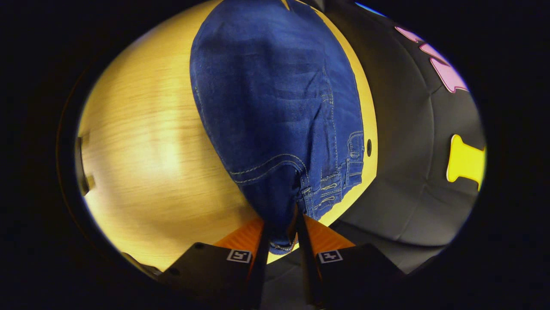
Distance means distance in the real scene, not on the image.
- What's the spatial distance between the spot at (x=227, y=105) and the spot at (x=258, y=166)? Reply in plain English.
- Looks like 62mm.
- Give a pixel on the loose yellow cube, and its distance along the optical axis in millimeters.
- No loose yellow cube in view, so I can't say.
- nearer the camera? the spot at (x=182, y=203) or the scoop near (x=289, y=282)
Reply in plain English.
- The camera can't see the scoop from here.
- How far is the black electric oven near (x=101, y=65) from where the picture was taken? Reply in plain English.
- The camera can't see the black electric oven from here.
- How far is the waist near (x=281, y=241) from the spot at (x=194, y=118)? Reply in plain English.
- They're about 149mm apart.
- Work out how far the spot at (x=175, y=147) is from the camera's viewpoint. Reply in plain English.
- That's 80mm.
